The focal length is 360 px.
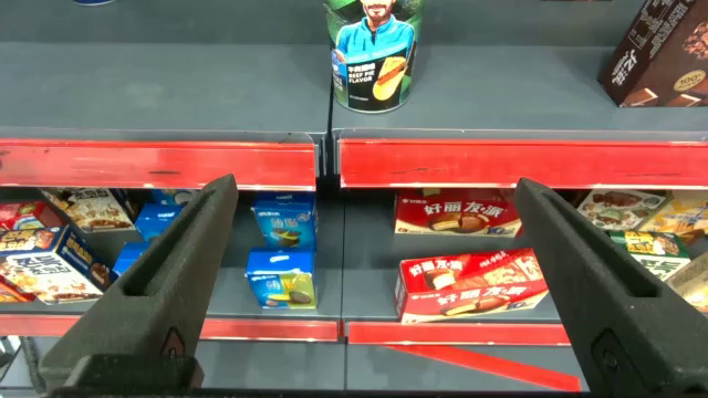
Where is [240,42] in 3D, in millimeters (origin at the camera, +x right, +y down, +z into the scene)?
(-118, -166, 387)

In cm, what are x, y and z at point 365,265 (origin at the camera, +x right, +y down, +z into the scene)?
(2.6, 12.2, 65.7)

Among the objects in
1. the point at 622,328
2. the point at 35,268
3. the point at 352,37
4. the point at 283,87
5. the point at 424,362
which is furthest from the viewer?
the point at 424,362

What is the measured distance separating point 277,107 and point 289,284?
0.301m

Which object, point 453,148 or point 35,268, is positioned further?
point 35,268

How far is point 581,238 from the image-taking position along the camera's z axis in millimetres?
95

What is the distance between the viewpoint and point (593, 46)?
371 millimetres

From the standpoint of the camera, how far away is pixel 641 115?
0.999ft

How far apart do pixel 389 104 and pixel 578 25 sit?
0.258 meters

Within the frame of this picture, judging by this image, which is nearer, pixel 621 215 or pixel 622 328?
pixel 622 328

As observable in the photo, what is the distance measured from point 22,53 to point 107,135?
0.555ft

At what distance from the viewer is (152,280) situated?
3.24 inches

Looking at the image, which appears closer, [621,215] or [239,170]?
[239,170]

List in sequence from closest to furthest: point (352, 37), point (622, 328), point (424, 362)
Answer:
1. point (622, 328)
2. point (352, 37)
3. point (424, 362)

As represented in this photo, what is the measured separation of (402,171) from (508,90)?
129 mm

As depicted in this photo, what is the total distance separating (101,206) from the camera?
64.1 centimetres

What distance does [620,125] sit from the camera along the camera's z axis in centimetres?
29.8

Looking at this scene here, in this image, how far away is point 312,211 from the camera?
0.598 meters

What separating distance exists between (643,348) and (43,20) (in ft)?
1.863

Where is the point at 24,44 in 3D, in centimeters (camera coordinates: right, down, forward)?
(-33.4, -15.8, 37.4)

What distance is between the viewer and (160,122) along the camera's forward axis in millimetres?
305

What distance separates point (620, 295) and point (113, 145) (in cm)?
33.4

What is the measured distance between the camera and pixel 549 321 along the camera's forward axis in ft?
1.947
